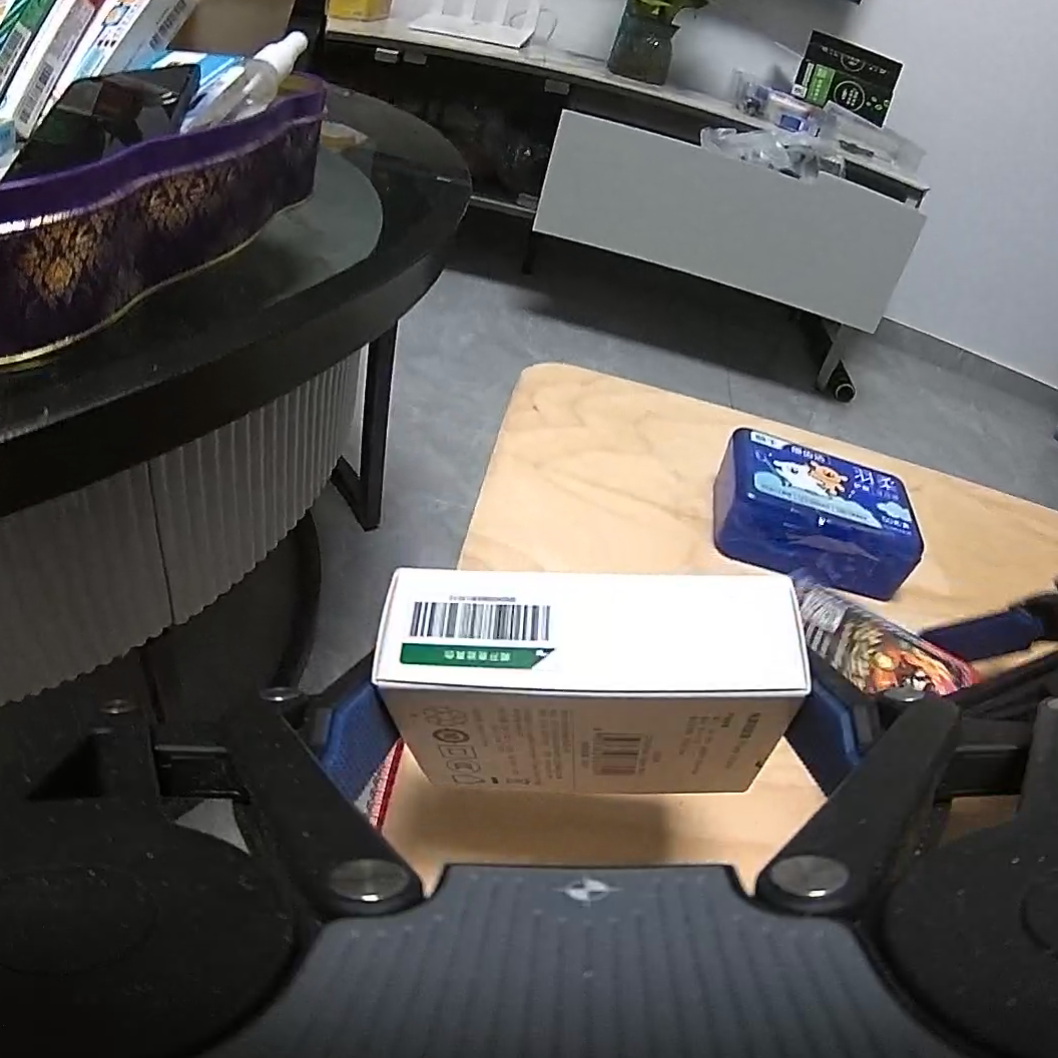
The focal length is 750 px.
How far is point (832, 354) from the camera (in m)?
1.333
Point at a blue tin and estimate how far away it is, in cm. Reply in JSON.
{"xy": [816, 507], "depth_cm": 29.6}
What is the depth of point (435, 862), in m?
0.177
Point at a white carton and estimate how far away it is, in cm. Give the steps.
Position in the image: (596, 654)
Opposite edges: (371, 679), (808, 687)
Span in pixels = √((808 - 371)² + (687 - 679)²) = 437 px
Real span ≈ 7.3 cm
Distance from the camera = focal length · real span / span in pixels = 750 · 7.3 / 437 = 12.5 cm
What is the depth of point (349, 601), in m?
0.715
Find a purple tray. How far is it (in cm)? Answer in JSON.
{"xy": [64, 243], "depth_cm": 18.1}
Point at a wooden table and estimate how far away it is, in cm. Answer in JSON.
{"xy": [596, 443], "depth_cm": 35.1}
